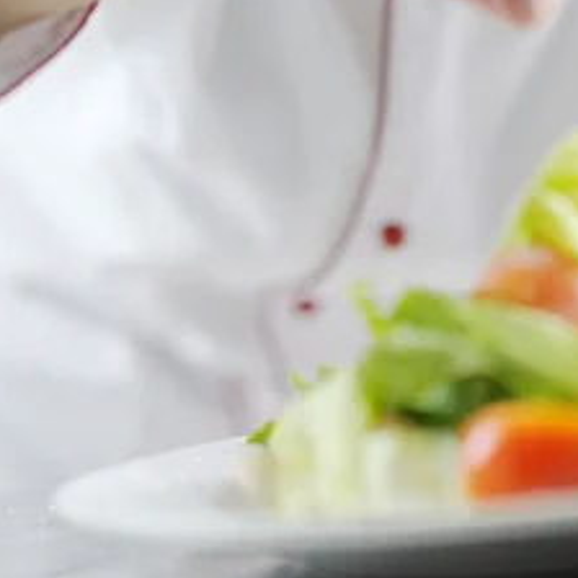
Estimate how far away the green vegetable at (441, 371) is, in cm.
84.9
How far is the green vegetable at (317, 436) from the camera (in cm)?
86.3
